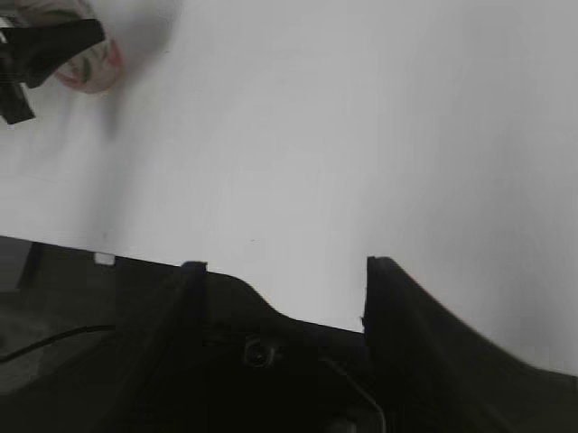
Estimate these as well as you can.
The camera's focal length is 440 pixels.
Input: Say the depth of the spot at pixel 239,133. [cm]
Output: around 41.9 centimeters
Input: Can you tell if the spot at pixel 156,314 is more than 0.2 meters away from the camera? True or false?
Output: false
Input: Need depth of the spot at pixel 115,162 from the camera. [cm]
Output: around 44.8 centimeters
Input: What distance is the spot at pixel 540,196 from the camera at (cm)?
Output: around 33.5 centimeters
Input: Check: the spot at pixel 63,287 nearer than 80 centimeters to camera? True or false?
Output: false
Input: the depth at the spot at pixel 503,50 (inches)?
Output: around 14.7 inches
